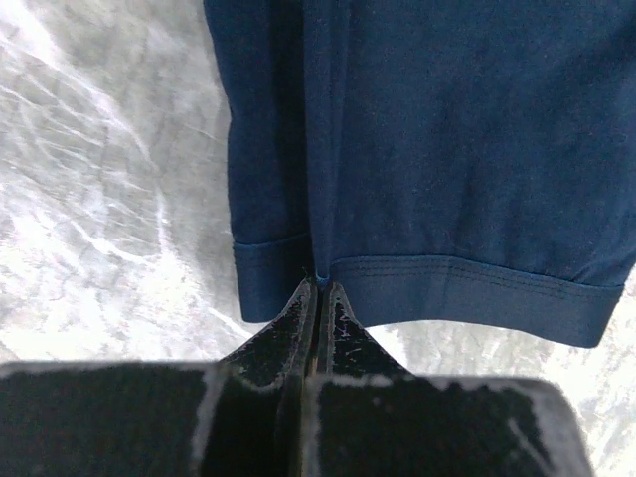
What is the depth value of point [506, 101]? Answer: Roughly 15.7 centimeters.
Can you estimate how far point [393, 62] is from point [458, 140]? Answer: Roughly 3.9 centimeters.
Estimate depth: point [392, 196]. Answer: Roughly 16.2 centimeters.
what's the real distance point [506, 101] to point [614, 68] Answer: Roughly 4.4 centimeters.
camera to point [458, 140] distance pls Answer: Roughly 16.0 centimeters.
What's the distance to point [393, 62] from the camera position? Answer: Roughly 14.5 centimeters.
